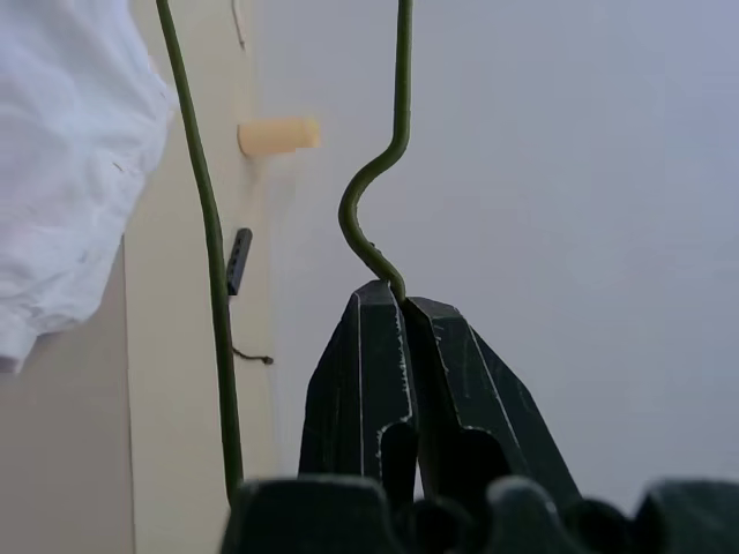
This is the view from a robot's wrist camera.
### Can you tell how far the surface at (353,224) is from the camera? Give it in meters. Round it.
Approximately 0.10m.

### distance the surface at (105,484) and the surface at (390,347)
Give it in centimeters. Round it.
That's roughly 29cm.

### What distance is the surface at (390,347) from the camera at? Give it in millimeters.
Around 69mm.

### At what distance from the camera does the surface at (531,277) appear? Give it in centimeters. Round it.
Maybe 63cm.

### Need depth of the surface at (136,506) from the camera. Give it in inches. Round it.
About 12in from the camera.

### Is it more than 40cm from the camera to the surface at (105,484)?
nope

